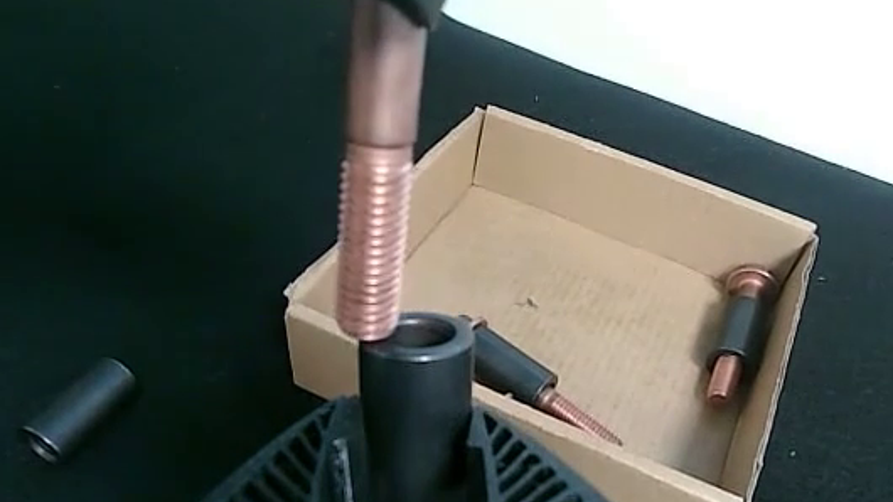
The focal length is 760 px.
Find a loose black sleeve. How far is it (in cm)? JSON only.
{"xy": [76, 408], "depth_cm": 24.8}
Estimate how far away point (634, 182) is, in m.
0.34
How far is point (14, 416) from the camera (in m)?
0.25
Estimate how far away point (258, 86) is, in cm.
43.0
